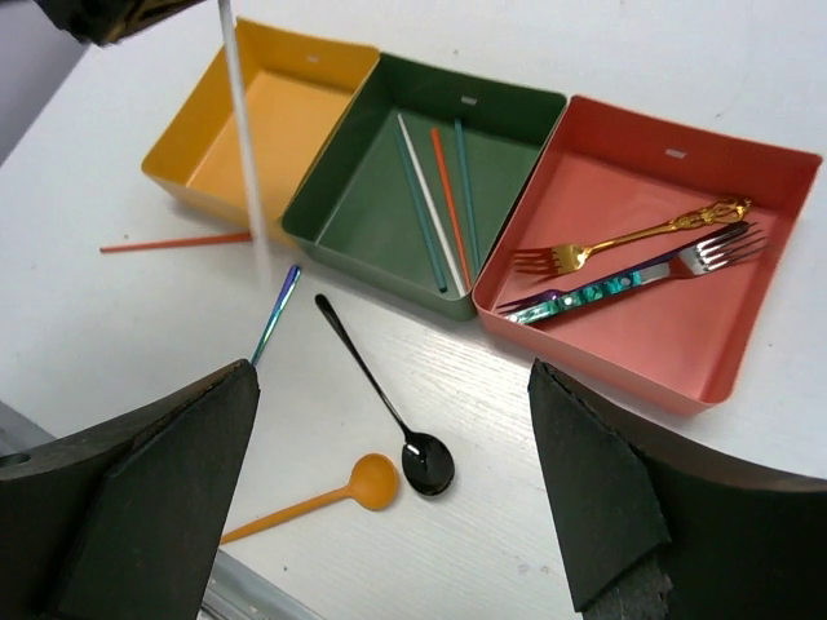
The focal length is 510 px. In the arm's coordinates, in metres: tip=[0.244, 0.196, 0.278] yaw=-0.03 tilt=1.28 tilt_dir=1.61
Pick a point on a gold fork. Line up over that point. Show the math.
Gold fork: pixel (552, 261)
Where the gripper would land: (484, 466)
Gap right in the image ≈ 0.066 m
Gap up in the image ≈ 0.165 m
Image right, in the arm's axes = (cos(yaw), sin(yaw)) = (cos(-0.03), sin(-0.03)) = (1.000, -0.030)
Image up, in the arm's axes = (-sin(yaw), cos(yaw)) = (0.030, 1.000)
Move = gap right * image right + gap up * image up = 0.066 * (1.000, -0.030) + 0.165 * (0.030, 1.000) = (0.071, 0.163) m
Goal = tip + move = (0.244, 0.196) + (0.071, 0.163) = (0.315, 0.359) m
Length of the move = sqrt(0.071^2 + 0.163^2) = 0.178 m
Lined up before the move (within 0.02 m)? 0.178 >= 0.02, so no
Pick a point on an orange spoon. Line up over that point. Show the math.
Orange spoon: pixel (375, 478)
Where the gripper would land: (484, 466)
Gap right in the image ≈ -0.084 m
Gap up in the image ≈ -0.010 m
Image right, in the arm's axes = (cos(yaw), sin(yaw)) = (cos(-0.03), sin(-0.03)) = (1.000, -0.030)
Image up, in the arm's axes = (-sin(yaw), cos(yaw)) = (0.030, 1.000)
Move = gap right * image right + gap up * image up = -0.084 * (1.000, -0.030) + (-0.010) * (0.030, 1.000) = (-0.084, -0.007) m
Goal = tip + move = (0.244, 0.196) + (-0.084, -0.007) = (0.160, 0.189) m
Length of the move = sqrt((-0.084)^2 + (-0.007)^2) = 0.084 m
Lined up before the move (within 0.02 m)? 0.084 >= 0.02, so no
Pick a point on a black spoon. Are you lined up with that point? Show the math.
Black spoon: pixel (429, 470)
Where the gripper would land: (484, 466)
Gap right in the image ≈ -0.039 m
Gap up in the image ≈ -0.005 m
Image right, in the arm's axes = (cos(yaw), sin(yaw)) = (cos(-0.03), sin(-0.03)) = (1.000, -0.030)
Image up, in the arm's axes = (-sin(yaw), cos(yaw)) = (0.030, 1.000)
Move = gap right * image right + gap up * image up = -0.039 * (1.000, -0.030) + (-0.005) * (0.030, 1.000) = (-0.039, -0.004) m
Goal = tip + move = (0.244, 0.196) + (-0.039, -0.004) = (0.205, 0.192) m
Length of the move = sqrt((-0.039)^2 + (-0.004)^2) = 0.039 m
Lined up (within 0.02 m)? 0.039 >= 0.02, so no
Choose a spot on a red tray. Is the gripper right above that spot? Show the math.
Red tray: pixel (618, 171)
Where the gripper would land: (484, 466)
Gap right in the image ≈ 0.132 m
Gap up in the image ≈ 0.250 m
Image right, in the arm's axes = (cos(yaw), sin(yaw)) = (cos(-0.03), sin(-0.03)) = (1.000, -0.030)
Image up, in the arm's axes = (-sin(yaw), cos(yaw)) = (0.030, 1.000)
Move = gap right * image right + gap up * image up = 0.132 * (1.000, -0.030) + 0.250 * (0.030, 1.000) = (0.140, 0.246) m
Goal = tip + move = (0.244, 0.196) + (0.140, 0.246) = (0.384, 0.442) m
Length of the move = sqrt(0.140^2 + 0.246^2) = 0.283 m
Lined up (within 0.02 m)? 0.283 >= 0.02, so no
